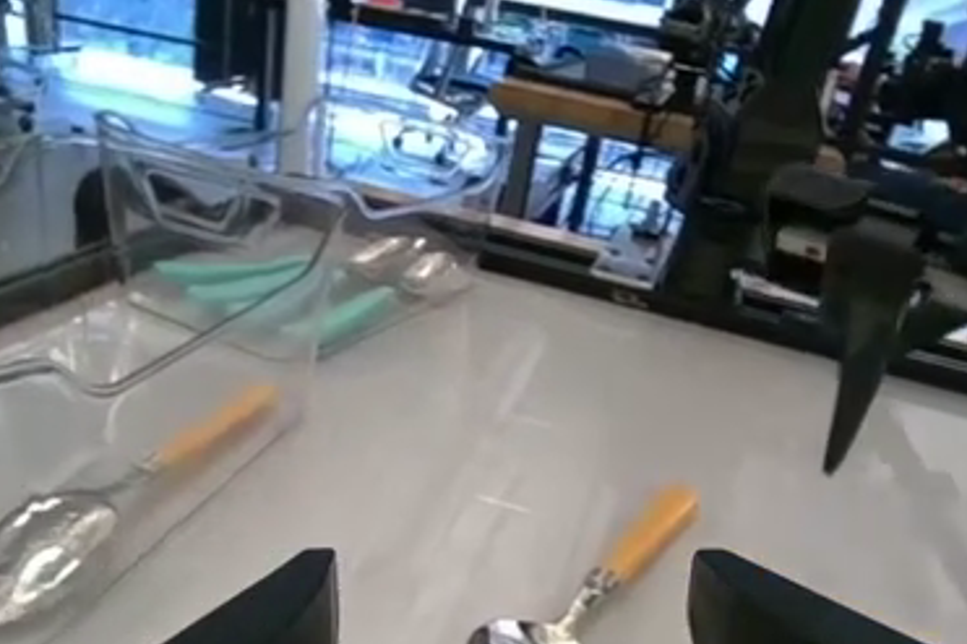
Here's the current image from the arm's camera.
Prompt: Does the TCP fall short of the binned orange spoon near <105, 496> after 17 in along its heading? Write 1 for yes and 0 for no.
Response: 0

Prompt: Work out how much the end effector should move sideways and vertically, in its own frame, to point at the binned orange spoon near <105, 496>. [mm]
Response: left: 146 mm / down: 82 mm

